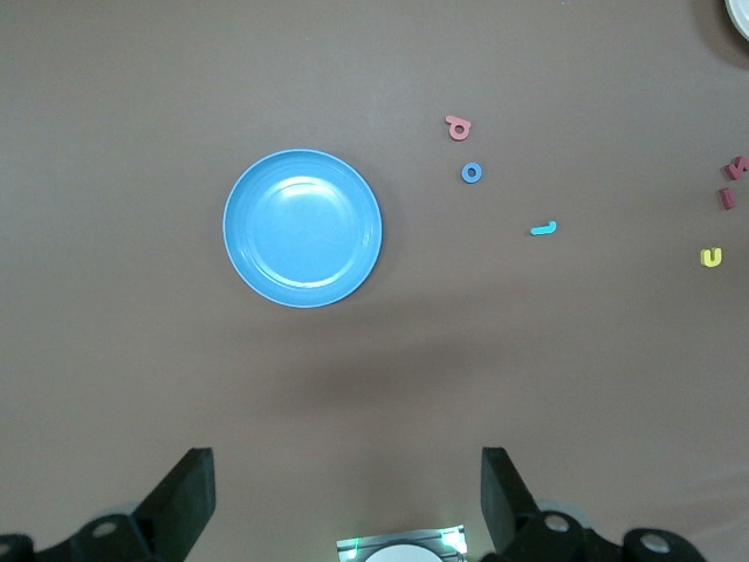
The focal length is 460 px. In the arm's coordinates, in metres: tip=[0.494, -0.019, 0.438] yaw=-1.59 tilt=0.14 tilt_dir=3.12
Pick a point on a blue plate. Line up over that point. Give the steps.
Blue plate: pixel (302, 228)
Where the gripper would land: (369, 259)
Error right in the picture ≈ -0.086 m
Error up in the picture ≈ 0.038 m
Picture right, in the arm's axes = (cos(yaw), sin(yaw)) = (cos(-1.59), sin(-1.59)) = (-0.019, -1.000)
Picture up, in the arm's axes = (-sin(yaw), cos(yaw)) = (1.000, -0.019)
Move = error right × picture right + error up × picture up = -0.086 × (-0.019, -1.000) + 0.038 × (1.000, -0.019) = (0.040, 0.085) m
Goal = tip + move = (0.494, -0.019) + (0.040, 0.085) = (0.534, 0.066) m
Distance to move = √(0.040² + 0.085²) = 0.094 m
Lined up already (within 0.02 m)? 0.094 ≥ 0.02, so no
